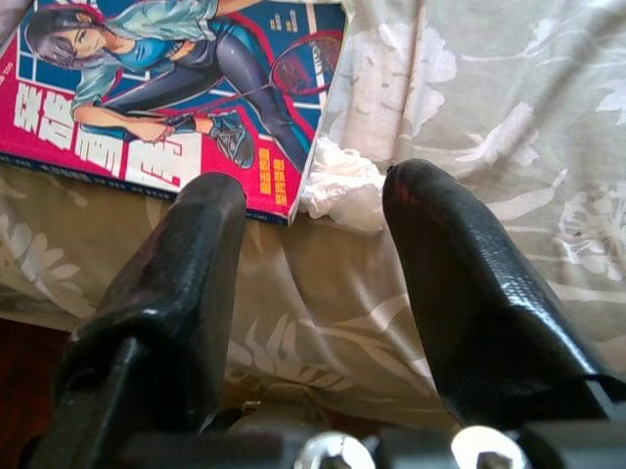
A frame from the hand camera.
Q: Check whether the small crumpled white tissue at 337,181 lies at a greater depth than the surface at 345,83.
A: Nope.
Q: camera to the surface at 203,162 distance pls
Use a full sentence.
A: The distance between the lens and the surface at 203,162 is 8.5 inches.
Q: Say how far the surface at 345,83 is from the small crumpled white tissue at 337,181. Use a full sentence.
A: distance from the surface at 345,83 to the small crumpled white tissue at 337,181 is roughly 3.0 inches
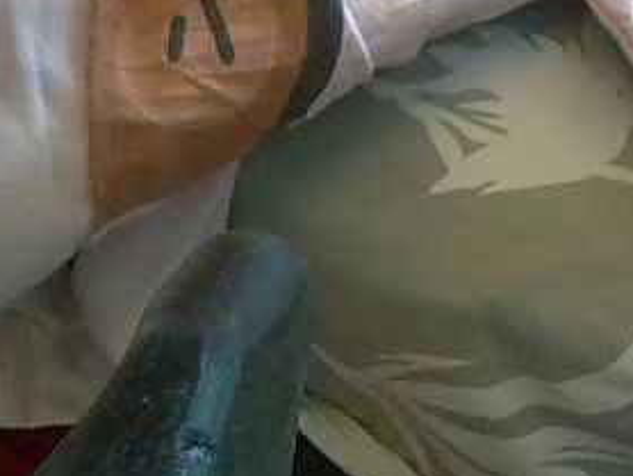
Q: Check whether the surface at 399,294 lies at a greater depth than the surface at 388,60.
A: Yep.
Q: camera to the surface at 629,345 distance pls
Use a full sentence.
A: The distance between the lens and the surface at 629,345 is 10.8 inches.
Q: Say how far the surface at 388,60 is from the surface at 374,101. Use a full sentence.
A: distance from the surface at 388,60 to the surface at 374,101 is roughly 1.4 inches
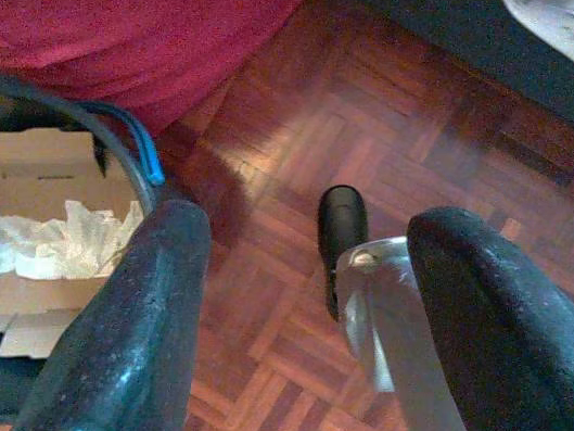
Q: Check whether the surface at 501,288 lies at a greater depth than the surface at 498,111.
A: Nope.
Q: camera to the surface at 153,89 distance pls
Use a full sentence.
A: The distance between the lens and the surface at 153,89 is 18.4 inches.
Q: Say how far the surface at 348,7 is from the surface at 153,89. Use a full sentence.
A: distance from the surface at 348,7 to the surface at 153,89 is roughly 12.5 inches
